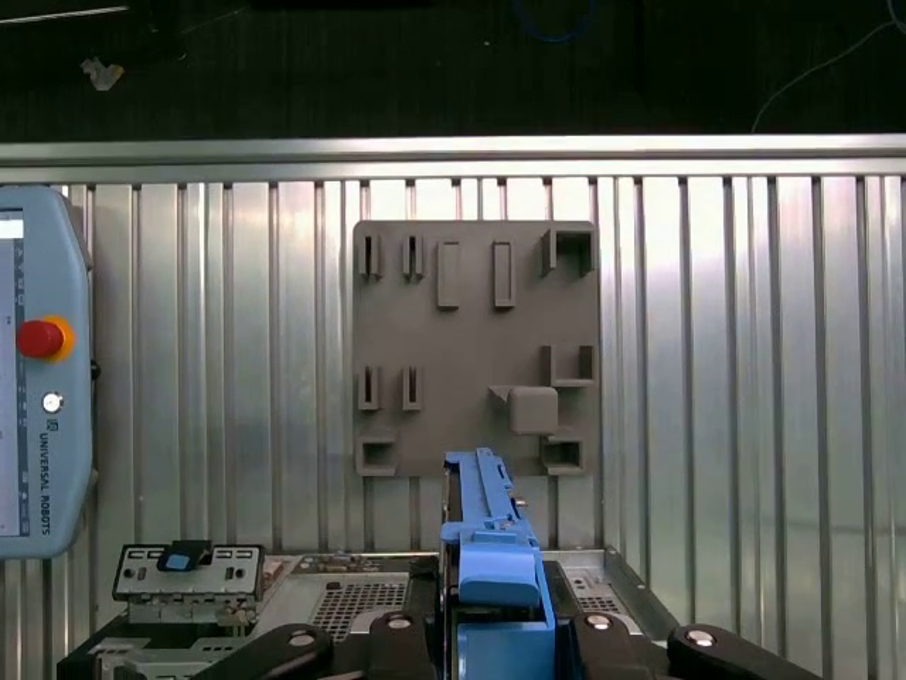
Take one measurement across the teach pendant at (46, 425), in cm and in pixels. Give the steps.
Real span ≈ 29.1 cm
Opposite edges: (46, 187), (46, 557)
Span in pixels = 557 − 187 = 370 px
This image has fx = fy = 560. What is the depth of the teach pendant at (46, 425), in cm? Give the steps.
Depth = focal length × real span ÷ span in pixels = 560 × 29.1 ÷ 370 = 44.0 cm
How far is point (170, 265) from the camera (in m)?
0.479
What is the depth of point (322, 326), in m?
0.481
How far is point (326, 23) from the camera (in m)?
1.285
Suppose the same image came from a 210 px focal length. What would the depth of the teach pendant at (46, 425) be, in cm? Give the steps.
Depth = focal length × real span ÷ span in pixels = 210 × 29.1 ÷ 370 = 16.5 cm
